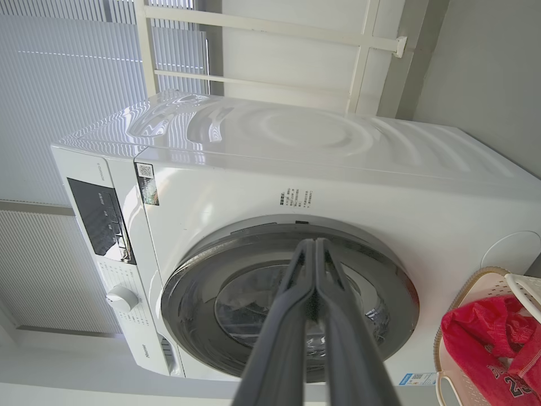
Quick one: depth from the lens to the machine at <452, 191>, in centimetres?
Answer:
Roughly 36.8 cm.
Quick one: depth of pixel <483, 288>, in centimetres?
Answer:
Roughly 44.0 cm.
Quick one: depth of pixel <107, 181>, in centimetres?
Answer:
Roughly 43.2 cm.
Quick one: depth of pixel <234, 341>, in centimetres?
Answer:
Roughly 57.6 cm.
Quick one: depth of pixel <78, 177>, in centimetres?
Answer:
Roughly 43.3 cm.
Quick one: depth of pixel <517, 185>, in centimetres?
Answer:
Roughly 38.6 cm.
